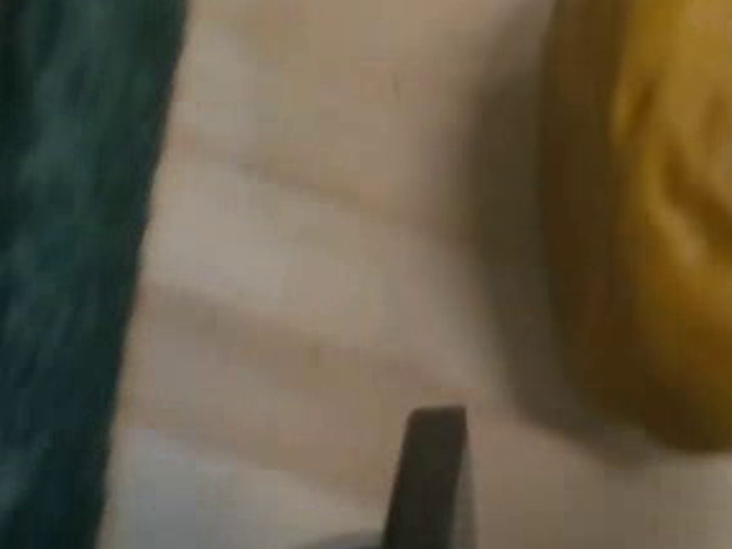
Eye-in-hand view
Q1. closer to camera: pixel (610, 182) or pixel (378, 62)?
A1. pixel (610, 182)

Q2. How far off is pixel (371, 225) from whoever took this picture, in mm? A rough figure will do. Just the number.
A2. 302

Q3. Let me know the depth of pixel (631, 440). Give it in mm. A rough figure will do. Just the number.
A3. 297

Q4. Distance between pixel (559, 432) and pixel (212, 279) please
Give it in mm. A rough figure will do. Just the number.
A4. 73

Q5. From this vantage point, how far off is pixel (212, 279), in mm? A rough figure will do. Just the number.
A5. 299

